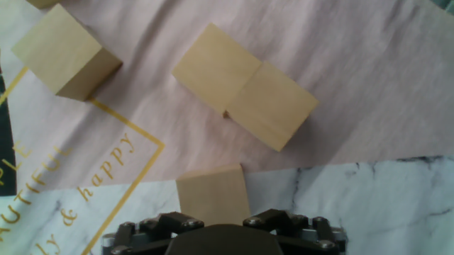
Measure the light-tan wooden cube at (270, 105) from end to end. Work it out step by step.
Physical size: about 6.0 cm
Opposite edges: (244, 85), (298, 127)
Size in pixels = sqrt((298 - 244)^2 + (127 - 85)^2) = 68 px
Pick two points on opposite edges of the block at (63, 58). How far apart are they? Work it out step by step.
Physical size: about 5.8 cm
Opposite edges: (42, 81), (88, 33)
Size in pixels = sqrt((88 - 42)^2 + (81 - 33)^2) = 66 px
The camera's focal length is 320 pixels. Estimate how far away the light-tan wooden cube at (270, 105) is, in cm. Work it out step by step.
Depth = focal length * physical size / size in pixels = 320 * 6.0 / 68 = 28.2 cm
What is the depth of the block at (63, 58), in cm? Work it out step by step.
Depth = focal length * physical size / size in pixels = 320 * 5.8 / 66 = 28.1 cm
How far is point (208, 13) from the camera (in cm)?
34.6
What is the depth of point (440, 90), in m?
0.345
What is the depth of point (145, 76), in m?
0.341
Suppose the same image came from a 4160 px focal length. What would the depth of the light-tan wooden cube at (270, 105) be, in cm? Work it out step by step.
Depth = focal length * physical size / size in pixels = 4160 * 6.0 / 68 = 367.1 cm
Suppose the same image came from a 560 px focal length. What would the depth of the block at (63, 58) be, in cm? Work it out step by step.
Depth = focal length * physical size / size in pixels = 560 * 5.8 / 66 = 49.2 cm
